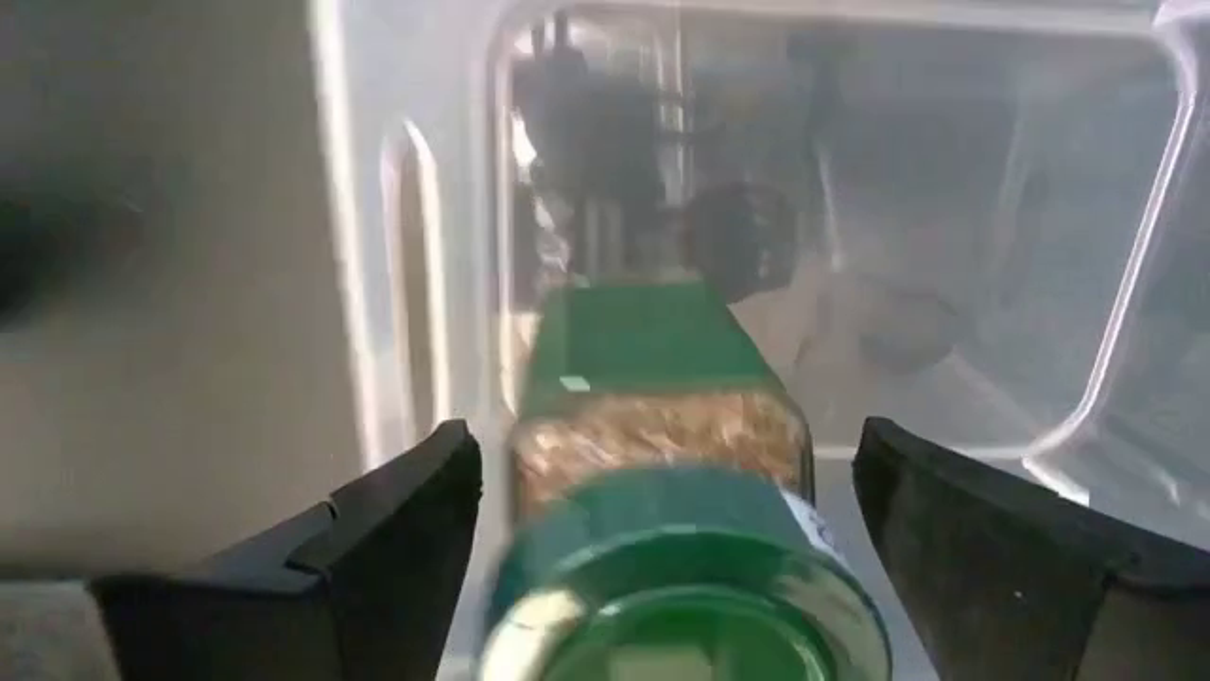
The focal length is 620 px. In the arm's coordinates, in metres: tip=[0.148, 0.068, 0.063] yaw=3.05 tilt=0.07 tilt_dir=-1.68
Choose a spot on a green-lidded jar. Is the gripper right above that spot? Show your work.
Green-lidded jar: pixel (674, 577)
Going straight down, the gripper lands at: (666, 456)
Offset right in the image ≈ -0.004 m
Offset up in the image ≈ 0.009 m, after correcting for the viewing angle (in raw pixels, the point is below the landing spot)
Image right, in the arm's axes = (cos(yaw), sin(yaw)) = (cos(3.05), sin(3.05)) = (-0.996, 0.091)
Image up, in the arm's axes = (-sin(yaw), cos(yaw)) = (-0.091, -0.996)
Move = offset right * image right + offset up * image up = -0.004 * (-0.996, 0.091) + 0.009 * (-0.091, -0.996) = (0.003, -0.009) m
Goal = tip + move = (0.148, 0.068) + (0.003, -0.009) = (0.151, 0.059) m
Length of the move = sqrt(0.003^2 + (-0.009)^2) = 0.009 m
Lined up (within 0.02 m)? 0.009 < 0.02, so yes
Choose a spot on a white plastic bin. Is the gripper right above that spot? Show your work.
White plastic bin: pixel (959, 139)
Going straight down, the gripper lands at: (666, 456)
Offset right in the image ≈ 0.079 m
Offset up in the image ≈ 0.057 m
Image right, in the arm's axes = (cos(yaw), sin(yaw)) = (cos(3.05), sin(3.05)) = (-0.996, 0.091)
Image up, in the arm's axes = (-sin(yaw), cos(yaw)) = (-0.091, -0.996)
Move = offset right * image right + offset up * image up = 0.079 * (-0.996, 0.091) + 0.057 * (-0.091, -0.996) = (-0.084, -0.050) m
Goal = tip + move = (0.148, 0.068) + (-0.084, -0.050) = (0.064, 0.018) m
Length of the move = sqrt((-0.084)^2 + (-0.050)^2) = 0.098 m
Lined up (within 0.02 m)? 0.098 >= 0.02, so no
